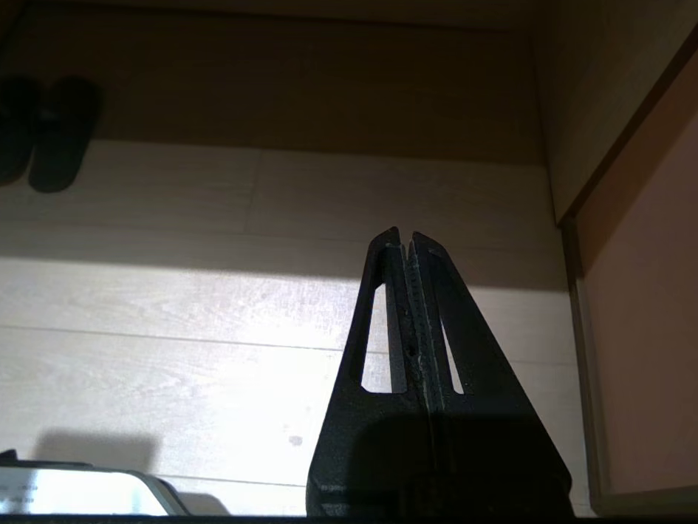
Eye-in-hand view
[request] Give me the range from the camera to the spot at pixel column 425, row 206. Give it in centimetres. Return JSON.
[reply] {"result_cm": 86.8}
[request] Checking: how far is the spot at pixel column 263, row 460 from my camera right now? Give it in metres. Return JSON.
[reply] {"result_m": 0.683}
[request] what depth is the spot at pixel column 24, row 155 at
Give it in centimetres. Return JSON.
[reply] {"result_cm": 93.1}
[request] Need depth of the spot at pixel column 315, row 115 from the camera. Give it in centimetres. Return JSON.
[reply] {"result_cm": 97.0}
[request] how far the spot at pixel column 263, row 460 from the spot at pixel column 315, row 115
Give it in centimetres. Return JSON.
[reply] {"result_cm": 64.7}
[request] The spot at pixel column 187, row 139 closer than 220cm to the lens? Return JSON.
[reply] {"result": true}
